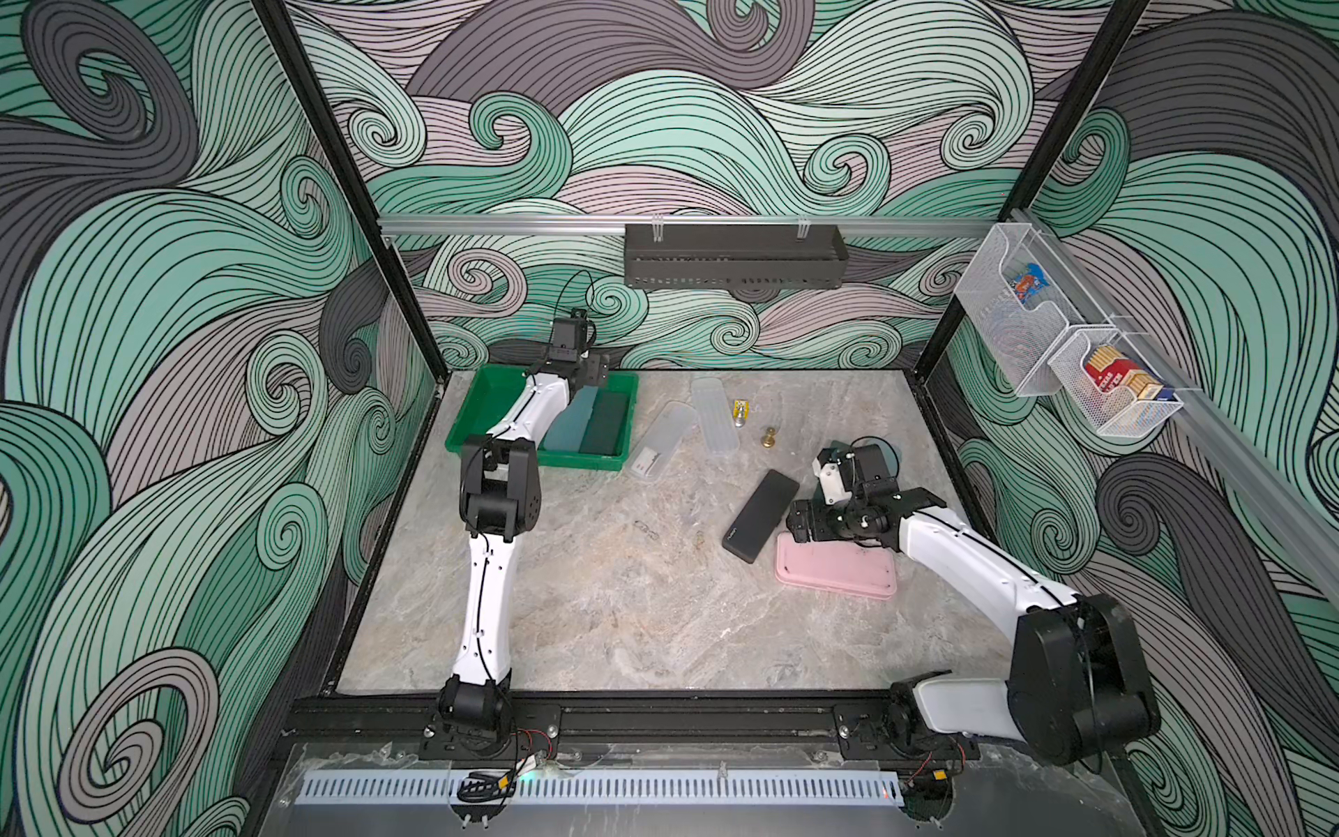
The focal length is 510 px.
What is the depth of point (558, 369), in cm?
82.8
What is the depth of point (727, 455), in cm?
108.3
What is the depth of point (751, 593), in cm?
89.0
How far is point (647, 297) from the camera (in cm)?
113.0
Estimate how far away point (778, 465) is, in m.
1.07
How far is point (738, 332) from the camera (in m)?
1.20
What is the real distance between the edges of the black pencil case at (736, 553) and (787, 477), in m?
0.19
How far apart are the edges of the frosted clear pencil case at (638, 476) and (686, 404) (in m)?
0.21
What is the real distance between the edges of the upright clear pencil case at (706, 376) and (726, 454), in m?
0.21
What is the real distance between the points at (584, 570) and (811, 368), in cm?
73.4
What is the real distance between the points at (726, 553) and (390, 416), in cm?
74.3
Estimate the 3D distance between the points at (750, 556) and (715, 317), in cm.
54.8
